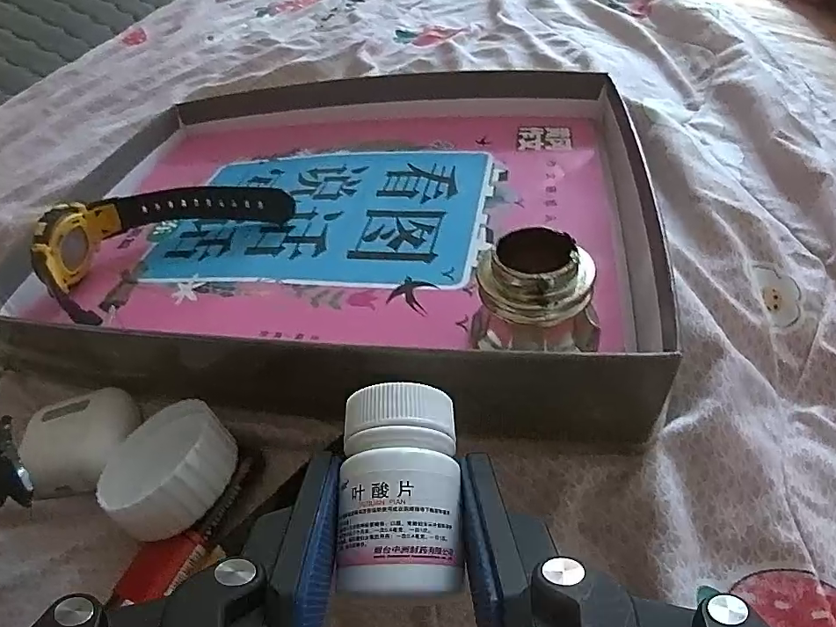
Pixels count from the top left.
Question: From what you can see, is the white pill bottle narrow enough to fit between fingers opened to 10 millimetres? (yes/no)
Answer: No.

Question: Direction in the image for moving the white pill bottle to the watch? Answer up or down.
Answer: Up.

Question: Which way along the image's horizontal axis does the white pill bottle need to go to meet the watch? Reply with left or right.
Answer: Left.

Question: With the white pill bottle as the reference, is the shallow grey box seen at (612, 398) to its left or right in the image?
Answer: Right.

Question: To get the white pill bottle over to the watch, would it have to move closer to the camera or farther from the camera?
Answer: Farther.

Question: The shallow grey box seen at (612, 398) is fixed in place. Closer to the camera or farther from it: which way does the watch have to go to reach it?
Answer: Closer.

